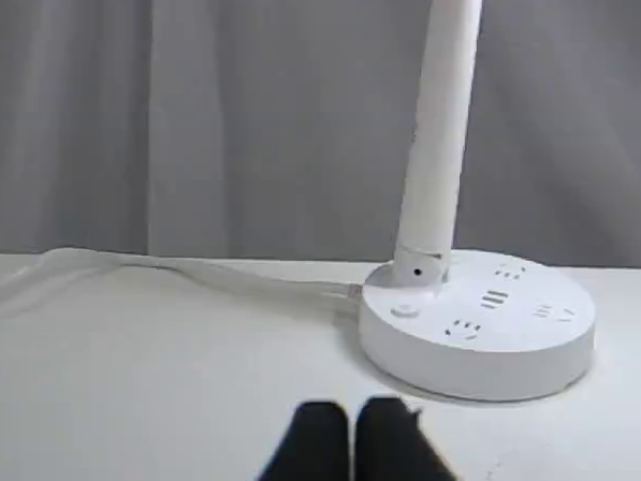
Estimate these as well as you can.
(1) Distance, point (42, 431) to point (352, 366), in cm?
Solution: 17.8
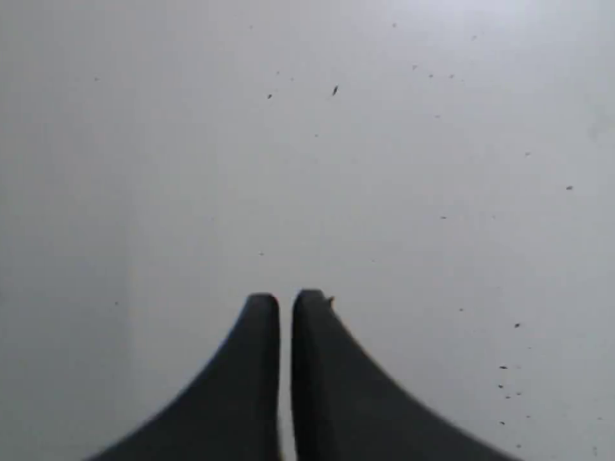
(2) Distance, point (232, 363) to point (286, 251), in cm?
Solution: 16.8
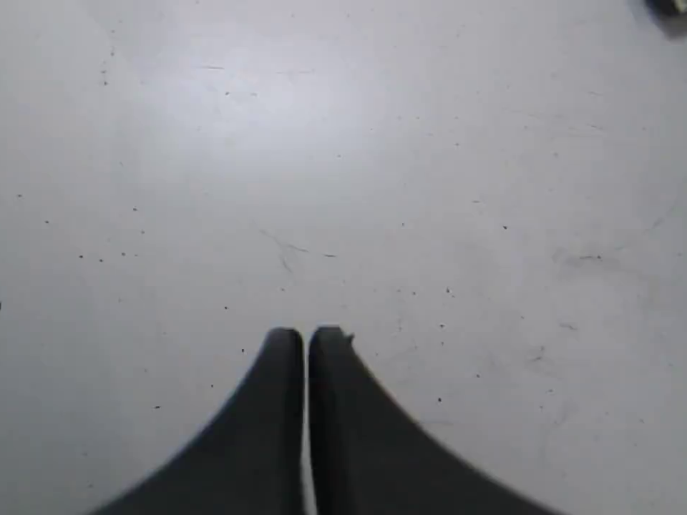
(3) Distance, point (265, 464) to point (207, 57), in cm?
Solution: 23.7
